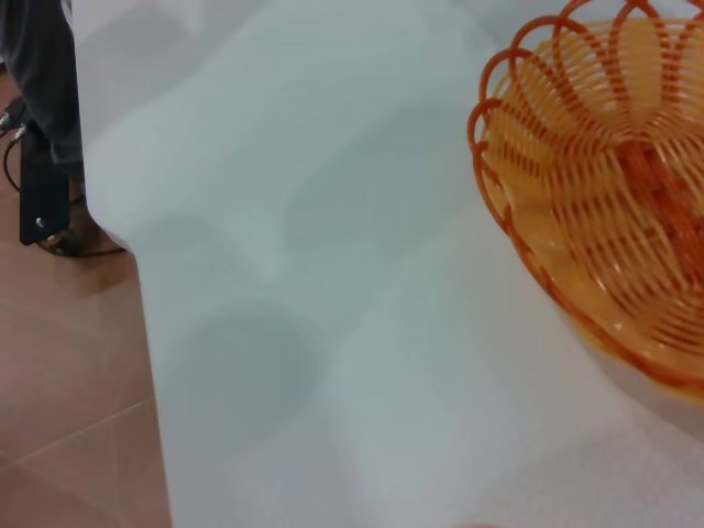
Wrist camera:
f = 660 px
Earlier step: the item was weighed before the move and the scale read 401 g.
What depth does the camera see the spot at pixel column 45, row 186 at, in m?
Seen from the camera, the spot at pixel column 45, row 186 lies at a depth of 1.453 m.

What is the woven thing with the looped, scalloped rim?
It is a woven basket.

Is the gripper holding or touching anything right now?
Nothing that can be seen

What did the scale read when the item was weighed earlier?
401 g

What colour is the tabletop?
White

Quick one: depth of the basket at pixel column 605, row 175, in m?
The basket at pixel column 605, row 175 lies at roughly 0.280 m from the camera.

